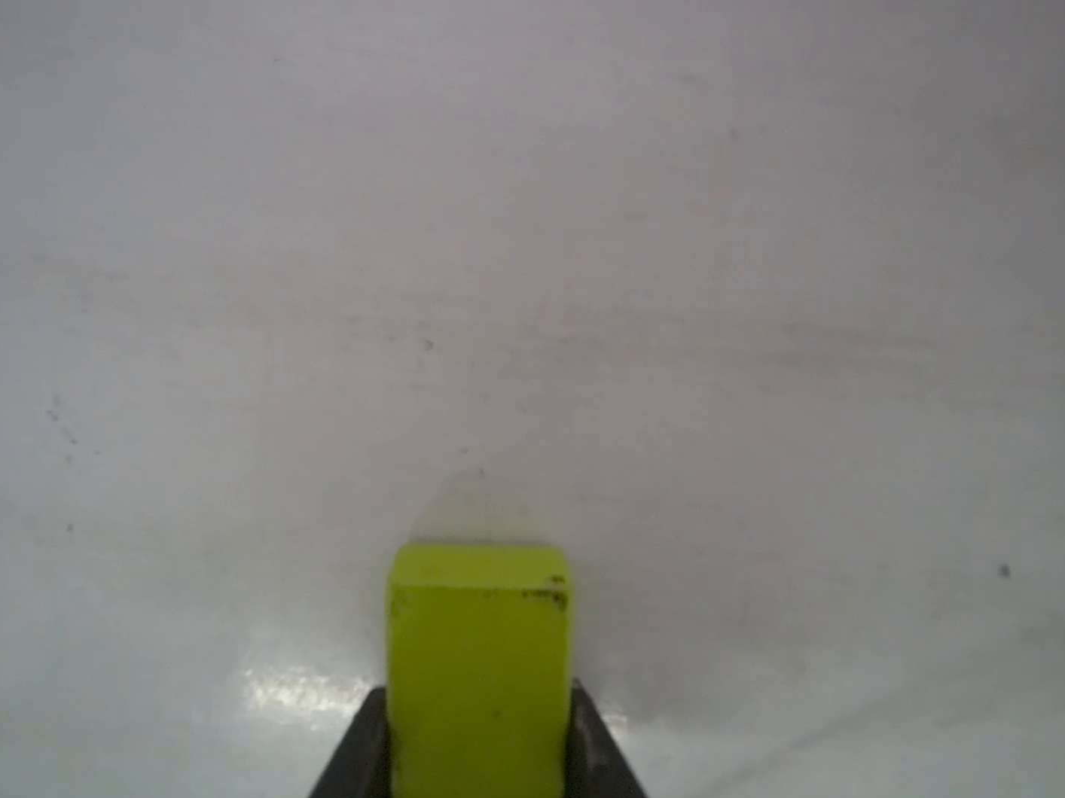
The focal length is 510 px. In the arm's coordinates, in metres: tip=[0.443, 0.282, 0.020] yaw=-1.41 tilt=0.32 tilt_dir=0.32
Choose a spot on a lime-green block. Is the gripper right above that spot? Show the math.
Lime-green block: pixel (479, 650)
Where the gripper would land: (469, 718)
Error right in the picture ≈ 0.002 m
Error up in the picture ≈ 0.020 m
Picture right, in the arm's axes = (cos(yaw), sin(yaw)) = (cos(-1.41), sin(-1.41)) = (0.160, -0.987)
Picture up, in the arm's axes = (-sin(yaw), cos(yaw)) = (0.987, 0.160)
Move = error right * picture right + error up * picture up = 0.002 * (0.160, -0.987) + 0.020 * (0.987, 0.160) = (0.020, 0.001) m
Goal = tip + move = (0.443, 0.282) + (0.020, 0.001) = (0.463, 0.283) m
Distance to move = sqrt(0.020^2 + 0.001^2) = 0.02002 m
Lined up (within 0.02 m)? 0.02002 >= 0.02, so no
